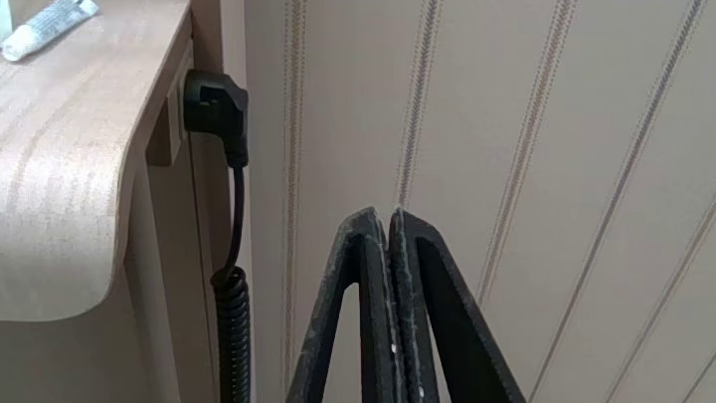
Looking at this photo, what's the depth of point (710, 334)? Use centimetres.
81.0 cm
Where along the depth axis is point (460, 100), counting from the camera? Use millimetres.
592 mm
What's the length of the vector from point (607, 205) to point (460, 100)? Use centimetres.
20.8 cm
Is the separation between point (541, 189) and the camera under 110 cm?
yes
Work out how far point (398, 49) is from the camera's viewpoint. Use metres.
0.559 m
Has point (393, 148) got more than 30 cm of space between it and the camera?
yes
